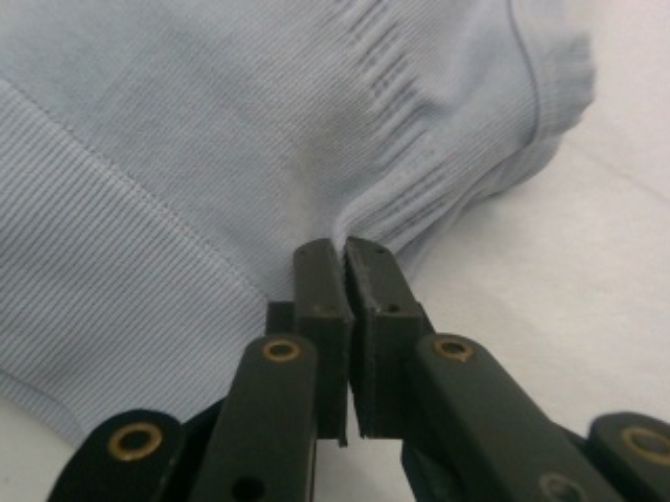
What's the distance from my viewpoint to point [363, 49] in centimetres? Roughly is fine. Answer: 10 centimetres
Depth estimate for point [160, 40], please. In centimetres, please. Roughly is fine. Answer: 9 centimetres
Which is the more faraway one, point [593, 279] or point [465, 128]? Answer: point [593, 279]
